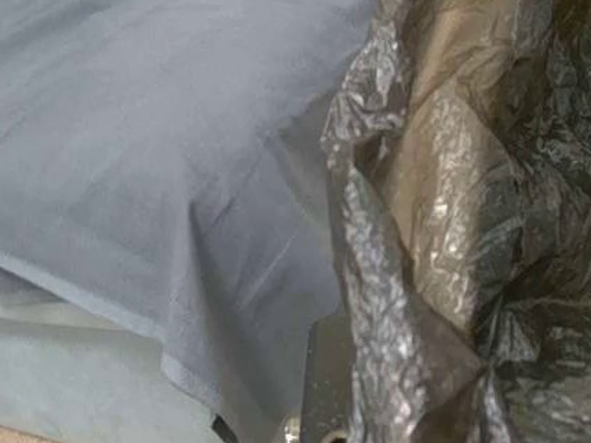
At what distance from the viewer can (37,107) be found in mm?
608

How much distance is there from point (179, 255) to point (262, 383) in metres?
0.098

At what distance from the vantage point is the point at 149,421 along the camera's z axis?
0.633m

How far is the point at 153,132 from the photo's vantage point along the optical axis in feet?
1.668

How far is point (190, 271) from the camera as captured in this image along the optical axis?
46.3 centimetres

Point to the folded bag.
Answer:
(522, 156)

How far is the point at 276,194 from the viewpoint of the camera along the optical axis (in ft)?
1.619

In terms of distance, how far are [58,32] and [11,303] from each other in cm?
24.9

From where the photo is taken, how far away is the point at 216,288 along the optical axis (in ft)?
1.554

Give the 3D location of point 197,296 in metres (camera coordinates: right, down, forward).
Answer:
(-0.066, 0.039, 0.464)

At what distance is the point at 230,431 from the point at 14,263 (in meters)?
0.197

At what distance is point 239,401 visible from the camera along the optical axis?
48.3 cm

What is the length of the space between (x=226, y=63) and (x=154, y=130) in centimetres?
8.1

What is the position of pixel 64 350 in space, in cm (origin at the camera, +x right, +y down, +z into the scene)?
(-20.9, 8.9, 62.6)

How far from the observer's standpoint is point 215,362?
0.464 meters
